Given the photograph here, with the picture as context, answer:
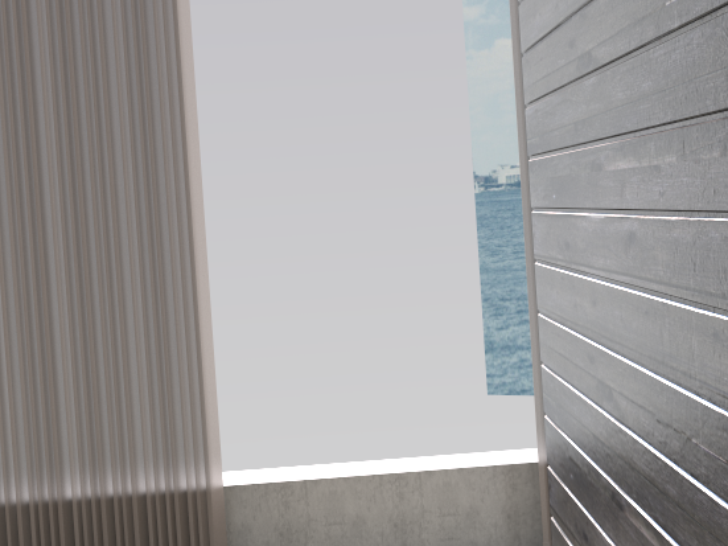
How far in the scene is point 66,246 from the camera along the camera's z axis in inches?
130

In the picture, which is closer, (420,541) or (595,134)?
(595,134)

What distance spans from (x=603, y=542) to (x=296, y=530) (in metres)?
1.32

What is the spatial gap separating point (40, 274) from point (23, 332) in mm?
169

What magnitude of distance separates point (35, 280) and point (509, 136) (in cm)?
3115

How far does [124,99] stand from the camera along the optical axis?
10.8ft

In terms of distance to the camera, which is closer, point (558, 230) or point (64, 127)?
point (558, 230)

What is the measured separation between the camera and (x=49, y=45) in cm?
326

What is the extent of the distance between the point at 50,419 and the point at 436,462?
1131 mm

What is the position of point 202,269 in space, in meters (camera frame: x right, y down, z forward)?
(-0.46, -0.01, 3.34)

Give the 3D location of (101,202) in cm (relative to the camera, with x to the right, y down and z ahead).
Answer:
(-74, -20, 329)

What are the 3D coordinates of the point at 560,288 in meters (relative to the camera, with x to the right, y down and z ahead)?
(0.43, 0.03, 2.56)

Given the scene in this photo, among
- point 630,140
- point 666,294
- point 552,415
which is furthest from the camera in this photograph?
point 552,415

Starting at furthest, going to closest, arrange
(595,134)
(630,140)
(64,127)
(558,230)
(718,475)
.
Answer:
(64,127) > (558,230) > (595,134) > (630,140) > (718,475)

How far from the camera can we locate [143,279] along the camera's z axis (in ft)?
10.8

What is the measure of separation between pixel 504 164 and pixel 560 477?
31608 mm

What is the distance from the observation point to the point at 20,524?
3.34 m

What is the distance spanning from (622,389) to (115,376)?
1708 millimetres

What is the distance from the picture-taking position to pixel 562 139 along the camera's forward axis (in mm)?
2428

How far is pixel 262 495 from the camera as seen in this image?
3.43 m

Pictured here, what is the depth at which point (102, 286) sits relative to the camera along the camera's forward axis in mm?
3304

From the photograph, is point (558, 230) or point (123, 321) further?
point (123, 321)

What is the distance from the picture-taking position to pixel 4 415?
10.9 feet
